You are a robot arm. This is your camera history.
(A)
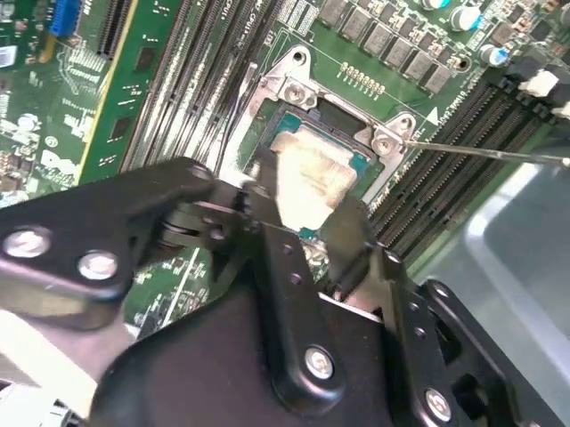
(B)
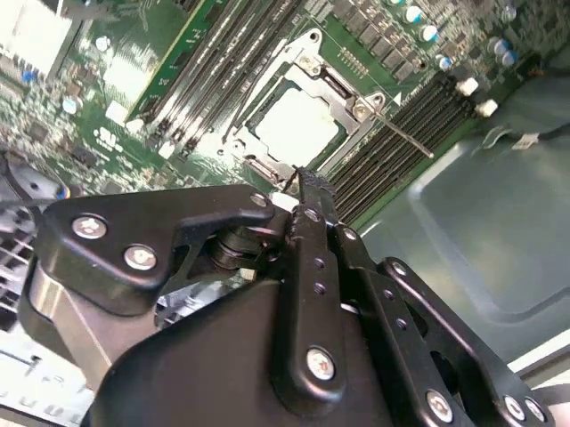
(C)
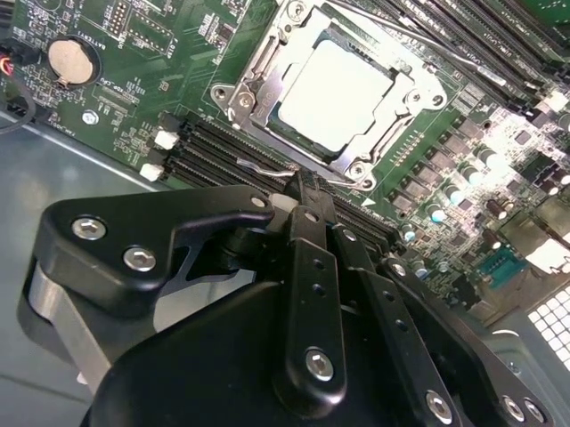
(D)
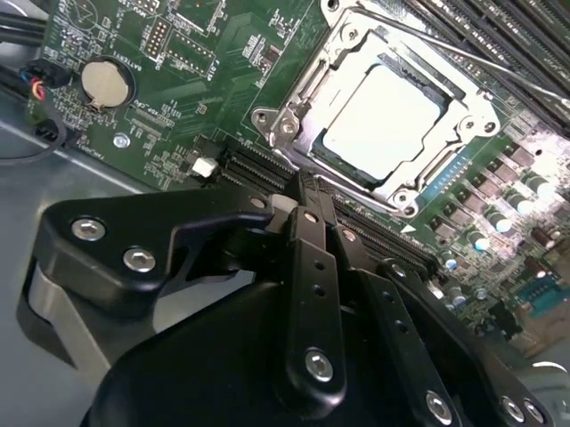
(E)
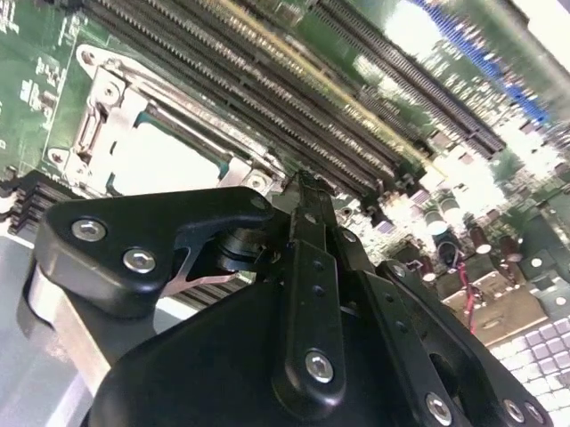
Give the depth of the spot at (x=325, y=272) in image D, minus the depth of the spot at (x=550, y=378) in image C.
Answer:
-3.5 inches
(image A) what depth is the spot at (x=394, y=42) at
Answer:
5.4 inches
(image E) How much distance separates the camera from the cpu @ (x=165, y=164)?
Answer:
6.1 inches
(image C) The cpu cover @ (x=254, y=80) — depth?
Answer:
6.6 inches
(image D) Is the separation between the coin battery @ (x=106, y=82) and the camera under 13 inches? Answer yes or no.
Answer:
yes
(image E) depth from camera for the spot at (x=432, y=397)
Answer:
2.6 inches
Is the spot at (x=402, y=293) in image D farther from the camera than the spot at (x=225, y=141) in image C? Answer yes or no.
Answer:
no
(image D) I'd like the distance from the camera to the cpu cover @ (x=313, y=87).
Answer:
6.0 inches
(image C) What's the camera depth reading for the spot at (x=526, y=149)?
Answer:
7.5 inches
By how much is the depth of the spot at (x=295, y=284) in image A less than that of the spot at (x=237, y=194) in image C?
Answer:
1.2 inches
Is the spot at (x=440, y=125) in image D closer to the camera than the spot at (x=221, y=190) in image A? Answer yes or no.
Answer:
no
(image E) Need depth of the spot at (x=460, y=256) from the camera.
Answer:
6.3 inches
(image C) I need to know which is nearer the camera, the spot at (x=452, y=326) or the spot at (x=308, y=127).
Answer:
the spot at (x=452, y=326)
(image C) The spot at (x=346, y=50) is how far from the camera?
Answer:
6.3 inches
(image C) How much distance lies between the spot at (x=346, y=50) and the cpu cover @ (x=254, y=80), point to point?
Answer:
1.8 inches
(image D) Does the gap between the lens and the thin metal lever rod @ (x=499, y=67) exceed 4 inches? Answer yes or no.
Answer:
yes
